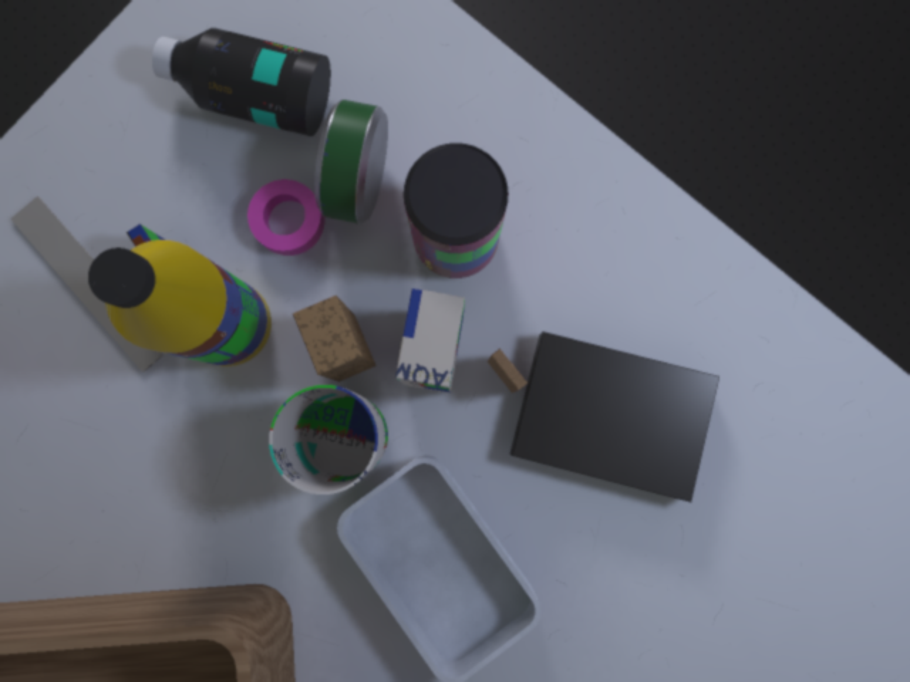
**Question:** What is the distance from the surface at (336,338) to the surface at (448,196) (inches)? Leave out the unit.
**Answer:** 4.5

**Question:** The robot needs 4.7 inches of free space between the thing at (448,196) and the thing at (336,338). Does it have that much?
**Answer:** no

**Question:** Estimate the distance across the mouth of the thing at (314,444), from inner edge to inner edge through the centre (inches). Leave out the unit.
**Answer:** 2.5

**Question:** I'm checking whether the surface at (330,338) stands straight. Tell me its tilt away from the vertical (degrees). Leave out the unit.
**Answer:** 90

